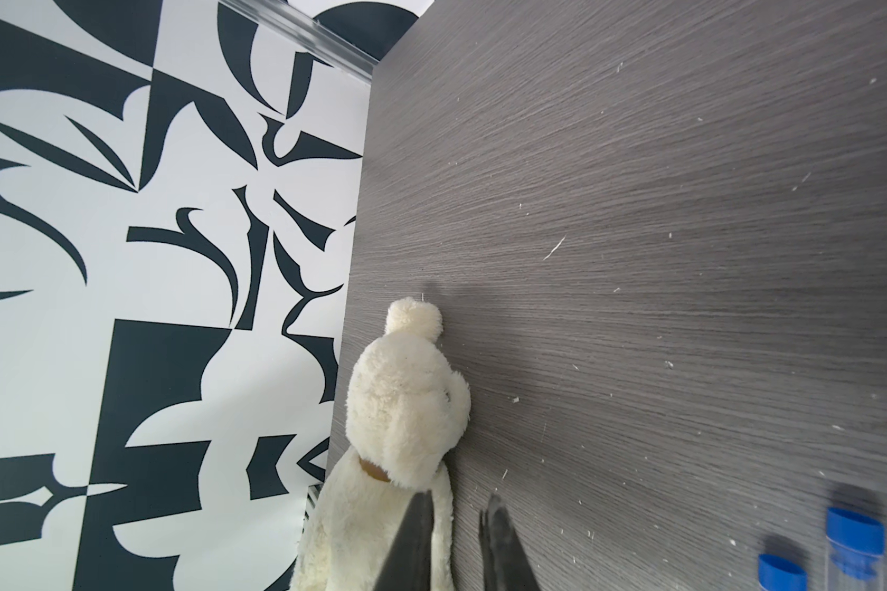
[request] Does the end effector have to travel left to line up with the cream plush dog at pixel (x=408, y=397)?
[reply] yep
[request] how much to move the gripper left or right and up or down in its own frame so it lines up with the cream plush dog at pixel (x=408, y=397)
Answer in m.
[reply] 0.047 left, then 0.084 down
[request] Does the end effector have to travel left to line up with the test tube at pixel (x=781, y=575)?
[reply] nope
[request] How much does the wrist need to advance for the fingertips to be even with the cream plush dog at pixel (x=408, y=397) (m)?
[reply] 0.145
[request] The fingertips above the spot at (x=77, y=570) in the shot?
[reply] yep
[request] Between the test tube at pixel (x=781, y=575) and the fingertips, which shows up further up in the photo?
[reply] the fingertips
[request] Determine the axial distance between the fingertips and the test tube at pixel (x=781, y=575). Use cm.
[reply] 2.6
